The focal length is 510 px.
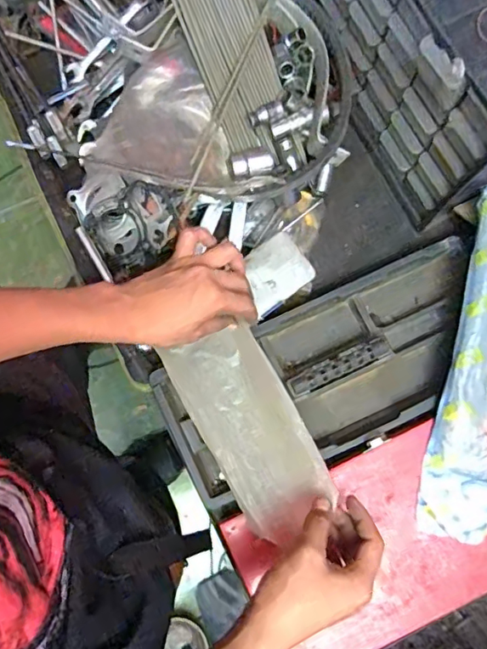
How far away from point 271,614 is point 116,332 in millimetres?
266

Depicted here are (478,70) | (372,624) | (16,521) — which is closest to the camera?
(16,521)

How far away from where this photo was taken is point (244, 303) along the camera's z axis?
1.614ft

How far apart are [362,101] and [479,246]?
0.214m

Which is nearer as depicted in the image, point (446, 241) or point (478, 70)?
point (478, 70)

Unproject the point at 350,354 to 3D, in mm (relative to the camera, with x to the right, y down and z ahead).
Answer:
(112, 32, 555)

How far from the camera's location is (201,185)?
53.2 centimetres

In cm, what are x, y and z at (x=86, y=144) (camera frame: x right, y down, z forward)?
(-19.2, -21.7, 60.5)

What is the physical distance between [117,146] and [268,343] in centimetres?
27.3

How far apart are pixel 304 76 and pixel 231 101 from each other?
4.13 inches

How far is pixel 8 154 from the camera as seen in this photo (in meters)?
1.385

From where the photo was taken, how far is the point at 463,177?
500 mm

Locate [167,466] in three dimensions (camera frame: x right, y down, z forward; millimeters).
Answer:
(-193, 353, 1263)

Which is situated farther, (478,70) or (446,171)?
(446,171)

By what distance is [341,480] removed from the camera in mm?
541

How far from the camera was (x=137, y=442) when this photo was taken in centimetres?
127.8

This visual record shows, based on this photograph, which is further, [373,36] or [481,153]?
[373,36]

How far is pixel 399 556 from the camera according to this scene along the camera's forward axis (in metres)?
0.539

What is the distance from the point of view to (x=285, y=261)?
1.887ft

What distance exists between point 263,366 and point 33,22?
1.672ft

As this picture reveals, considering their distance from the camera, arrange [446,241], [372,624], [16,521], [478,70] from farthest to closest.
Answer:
[446,241], [372,624], [478,70], [16,521]

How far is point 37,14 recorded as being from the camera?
61.3cm

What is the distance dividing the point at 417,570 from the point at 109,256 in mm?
479
